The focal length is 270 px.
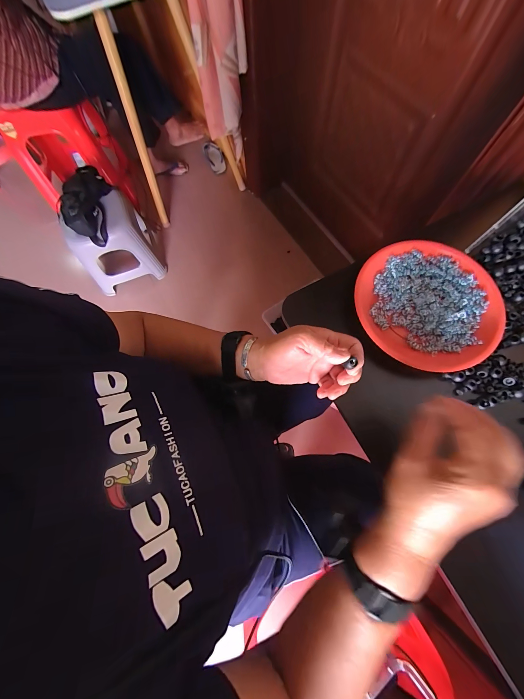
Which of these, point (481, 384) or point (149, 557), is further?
point (481, 384)

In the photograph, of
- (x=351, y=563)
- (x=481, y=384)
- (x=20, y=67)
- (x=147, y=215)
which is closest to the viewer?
(x=351, y=563)

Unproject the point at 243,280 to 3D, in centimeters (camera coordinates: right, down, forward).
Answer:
(-15.1, -56.8, 219.3)

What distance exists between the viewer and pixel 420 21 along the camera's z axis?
0.605 meters

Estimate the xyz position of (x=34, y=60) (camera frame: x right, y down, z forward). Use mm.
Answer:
(-699, -887, 814)

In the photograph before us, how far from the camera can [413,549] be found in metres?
0.223

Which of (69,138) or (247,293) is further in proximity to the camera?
(247,293)

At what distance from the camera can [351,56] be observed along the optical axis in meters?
0.840

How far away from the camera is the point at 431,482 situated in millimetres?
215

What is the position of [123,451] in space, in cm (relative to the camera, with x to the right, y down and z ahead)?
(-10.9, 8.0, 20.9)

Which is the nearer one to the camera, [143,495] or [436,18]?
[143,495]

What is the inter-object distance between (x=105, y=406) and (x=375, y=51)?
1.180 m

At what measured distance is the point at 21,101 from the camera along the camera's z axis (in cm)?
88.1

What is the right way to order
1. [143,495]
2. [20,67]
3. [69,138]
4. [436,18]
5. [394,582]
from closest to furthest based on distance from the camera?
[143,495]
[394,582]
[436,18]
[20,67]
[69,138]

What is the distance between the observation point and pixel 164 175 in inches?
58.39

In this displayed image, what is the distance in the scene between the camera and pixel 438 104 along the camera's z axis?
0.677 metres

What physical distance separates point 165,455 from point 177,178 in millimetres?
1742

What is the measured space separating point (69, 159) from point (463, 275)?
1.727m

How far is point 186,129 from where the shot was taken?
1.424 metres

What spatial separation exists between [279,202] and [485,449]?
5.433 feet

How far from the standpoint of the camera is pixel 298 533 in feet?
1.446

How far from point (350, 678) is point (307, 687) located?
0.124 feet
